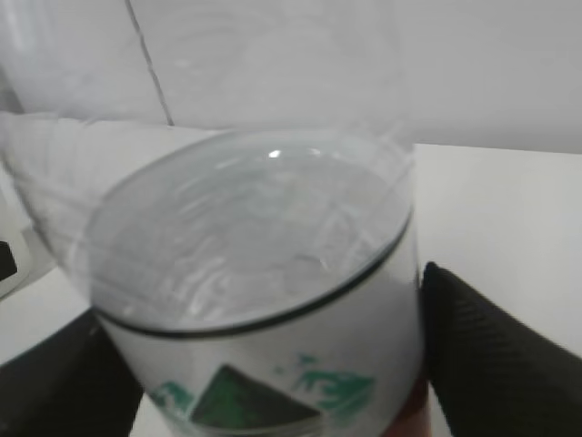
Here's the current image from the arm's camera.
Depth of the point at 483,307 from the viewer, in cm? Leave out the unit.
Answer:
8.8
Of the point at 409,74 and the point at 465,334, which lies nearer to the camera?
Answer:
point at 465,334
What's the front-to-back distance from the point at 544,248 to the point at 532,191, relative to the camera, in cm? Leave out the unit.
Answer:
4.0
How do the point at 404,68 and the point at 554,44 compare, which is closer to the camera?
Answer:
point at 554,44
